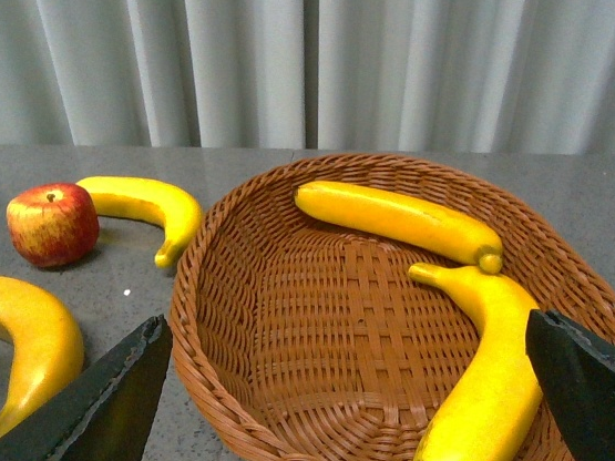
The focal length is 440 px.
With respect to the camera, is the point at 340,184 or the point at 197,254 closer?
the point at 197,254

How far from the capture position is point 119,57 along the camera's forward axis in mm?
618

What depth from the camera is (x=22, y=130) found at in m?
0.665

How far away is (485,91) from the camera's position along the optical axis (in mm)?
602

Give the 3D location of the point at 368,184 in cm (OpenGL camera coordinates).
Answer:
(5.8, 4.4, -42.5)

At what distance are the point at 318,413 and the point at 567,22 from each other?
23.09 inches

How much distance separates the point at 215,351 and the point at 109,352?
0.558 ft

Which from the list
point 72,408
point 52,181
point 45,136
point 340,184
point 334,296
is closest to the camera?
point 72,408

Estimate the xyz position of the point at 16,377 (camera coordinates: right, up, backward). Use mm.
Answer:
(-160, -81, -238)

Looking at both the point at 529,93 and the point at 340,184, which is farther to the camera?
the point at 529,93

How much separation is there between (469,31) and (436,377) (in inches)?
19.11

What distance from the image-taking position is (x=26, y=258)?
370 mm

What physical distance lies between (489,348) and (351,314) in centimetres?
10.0

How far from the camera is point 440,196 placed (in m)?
0.402

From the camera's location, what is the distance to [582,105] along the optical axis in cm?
60.3

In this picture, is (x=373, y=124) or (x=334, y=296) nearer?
(x=334, y=296)

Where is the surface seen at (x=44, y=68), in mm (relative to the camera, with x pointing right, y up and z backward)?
(-390, 241, -639)

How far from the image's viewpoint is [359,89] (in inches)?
24.54

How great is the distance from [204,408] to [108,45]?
0.587 m

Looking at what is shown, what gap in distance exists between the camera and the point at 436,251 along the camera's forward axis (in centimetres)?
35.6

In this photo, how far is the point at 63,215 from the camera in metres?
0.364

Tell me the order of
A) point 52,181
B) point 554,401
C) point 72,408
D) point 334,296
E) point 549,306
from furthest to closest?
point 52,181
point 334,296
point 549,306
point 554,401
point 72,408

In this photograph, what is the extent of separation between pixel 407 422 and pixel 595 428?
0.177 metres
